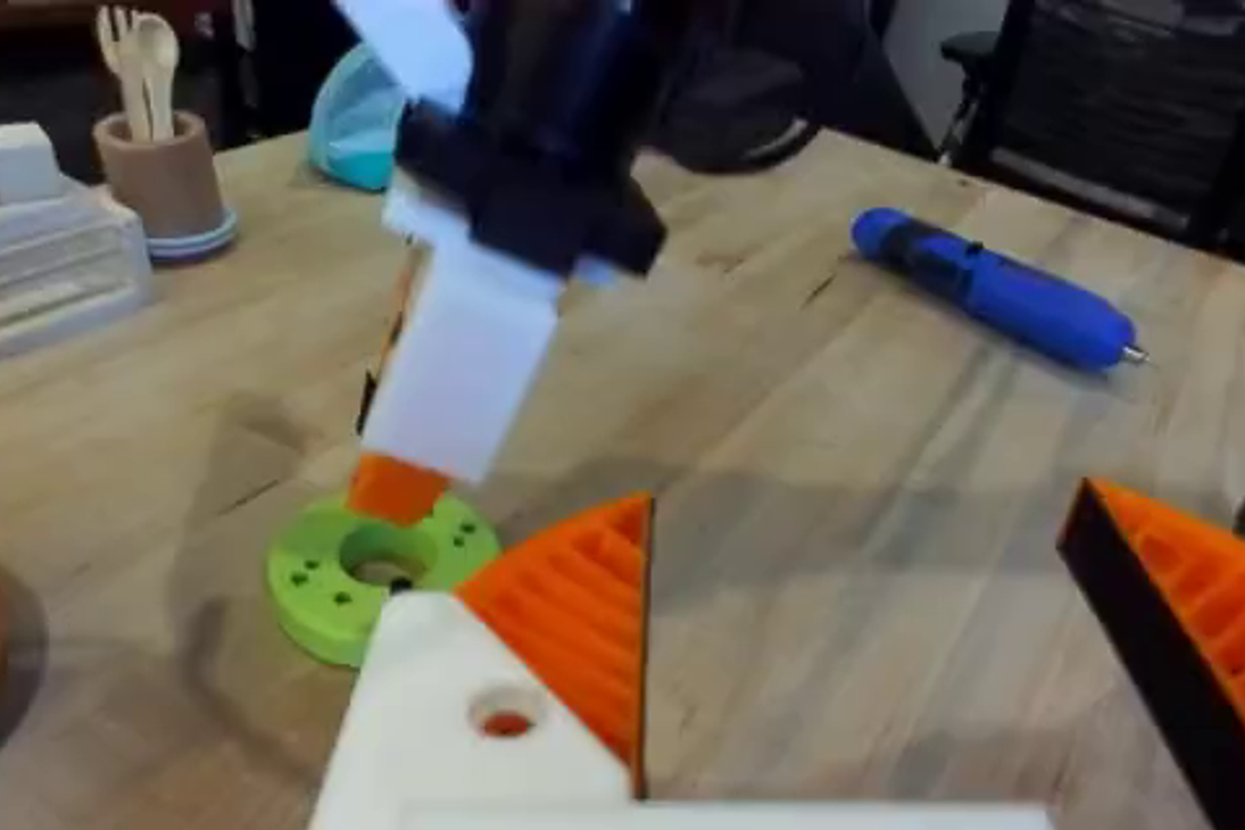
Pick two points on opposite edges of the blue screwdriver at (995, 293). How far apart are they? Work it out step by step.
Actual span ≈ 4.4 cm
Endpoints: (981, 322), (1013, 260)
Span in the image = √((1013 − 981)² + (322 − 260)²) = 70 px
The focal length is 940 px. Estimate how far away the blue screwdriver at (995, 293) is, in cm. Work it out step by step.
Distance from the camera = focal length × actual span / span in the image = 940 × 4.4 / 70 = 59.1 cm
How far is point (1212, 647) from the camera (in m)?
0.13
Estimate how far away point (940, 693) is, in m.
0.38
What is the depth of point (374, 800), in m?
0.10
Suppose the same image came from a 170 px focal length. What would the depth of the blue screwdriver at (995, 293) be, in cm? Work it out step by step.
Distance from the camera = focal length × actual span / span in the image = 170 × 4.4 / 70 = 10.7 cm
